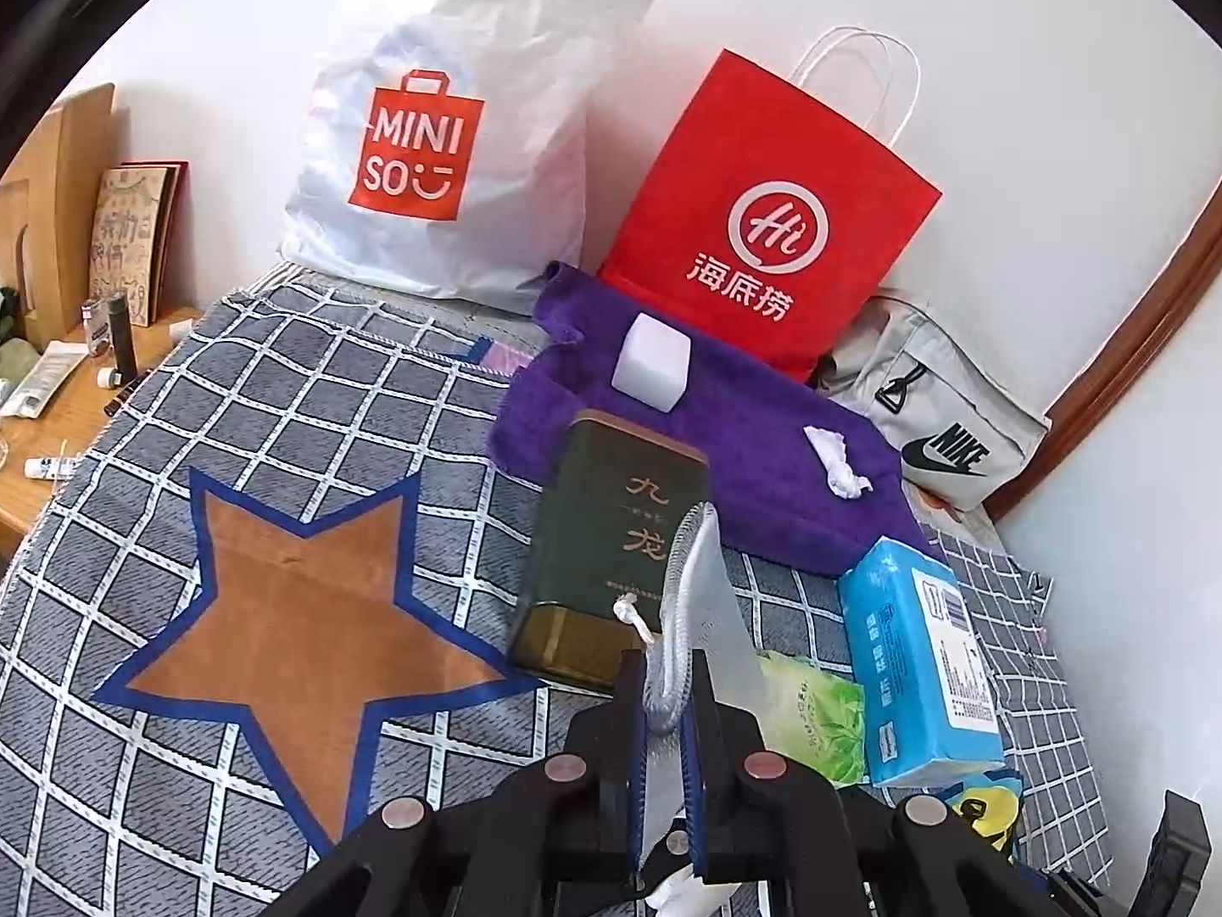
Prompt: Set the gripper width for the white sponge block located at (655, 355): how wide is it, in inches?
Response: 2.1 inches

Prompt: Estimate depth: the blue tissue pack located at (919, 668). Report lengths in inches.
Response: 10.6 inches

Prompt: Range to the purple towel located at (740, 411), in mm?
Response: 450 millimetres

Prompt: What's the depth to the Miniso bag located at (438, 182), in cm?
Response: 25.8 centimetres

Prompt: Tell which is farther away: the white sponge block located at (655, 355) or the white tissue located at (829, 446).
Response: The white tissue

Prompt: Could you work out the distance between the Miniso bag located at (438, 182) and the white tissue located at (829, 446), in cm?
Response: 39.5 centimetres

